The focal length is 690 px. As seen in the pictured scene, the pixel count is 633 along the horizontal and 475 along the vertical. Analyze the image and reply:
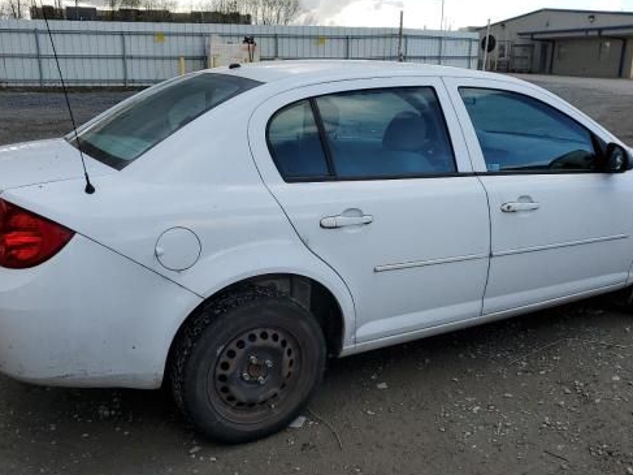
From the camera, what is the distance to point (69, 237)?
8.65 feet

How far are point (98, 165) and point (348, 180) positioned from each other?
43.9 inches

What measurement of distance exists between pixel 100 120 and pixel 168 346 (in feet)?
4.95

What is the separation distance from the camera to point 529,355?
13.2ft

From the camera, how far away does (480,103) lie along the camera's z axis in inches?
145

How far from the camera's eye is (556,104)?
3951 mm

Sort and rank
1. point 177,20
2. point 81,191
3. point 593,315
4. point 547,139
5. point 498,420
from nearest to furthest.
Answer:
point 81,191 < point 498,420 < point 547,139 < point 593,315 < point 177,20

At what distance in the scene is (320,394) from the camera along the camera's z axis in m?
3.60

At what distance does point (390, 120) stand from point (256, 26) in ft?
83.1

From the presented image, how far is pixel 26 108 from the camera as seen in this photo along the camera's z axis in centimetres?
1877

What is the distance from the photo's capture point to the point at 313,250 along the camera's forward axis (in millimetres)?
3064

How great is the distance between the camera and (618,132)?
1527cm

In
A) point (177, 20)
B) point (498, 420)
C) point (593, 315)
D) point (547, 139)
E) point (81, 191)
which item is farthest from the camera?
point (177, 20)

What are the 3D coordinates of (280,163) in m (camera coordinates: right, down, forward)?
(-0.16, -0.33, 3.08)

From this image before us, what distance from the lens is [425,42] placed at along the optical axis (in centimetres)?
2815

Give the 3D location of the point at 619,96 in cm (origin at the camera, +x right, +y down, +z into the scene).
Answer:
(1082, -501, 2425)

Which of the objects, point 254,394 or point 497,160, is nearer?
point 254,394

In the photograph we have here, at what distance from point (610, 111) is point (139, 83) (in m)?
17.0

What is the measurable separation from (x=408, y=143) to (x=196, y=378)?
5.10ft

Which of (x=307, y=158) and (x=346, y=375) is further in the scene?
(x=346, y=375)

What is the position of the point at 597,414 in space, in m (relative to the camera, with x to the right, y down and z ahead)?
(1.41, 0.89, 3.38)

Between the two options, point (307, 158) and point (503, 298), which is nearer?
point (307, 158)

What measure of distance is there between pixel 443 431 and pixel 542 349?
1.20 metres
